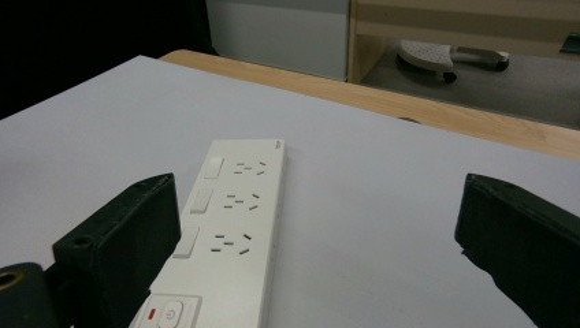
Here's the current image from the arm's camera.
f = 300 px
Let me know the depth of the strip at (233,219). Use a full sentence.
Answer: Along the camera's viewing axis, the strip at (233,219) is 25.6 centimeters out.
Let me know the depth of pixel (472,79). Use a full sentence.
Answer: Along the camera's viewing axis, pixel (472,79) is 167.8 centimeters out.
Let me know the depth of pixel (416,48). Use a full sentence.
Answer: Along the camera's viewing axis, pixel (416,48) is 177.6 centimeters out.
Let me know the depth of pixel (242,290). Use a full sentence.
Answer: Along the camera's viewing axis, pixel (242,290) is 20.9 centimeters out.
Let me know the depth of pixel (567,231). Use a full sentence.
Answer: Along the camera's viewing axis, pixel (567,231) is 6.2 centimeters out.
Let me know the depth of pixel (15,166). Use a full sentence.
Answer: Along the camera's viewing axis, pixel (15,166) is 37.7 centimeters out.
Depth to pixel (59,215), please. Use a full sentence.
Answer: Pixel (59,215) appears at a camera distance of 30.7 centimeters.
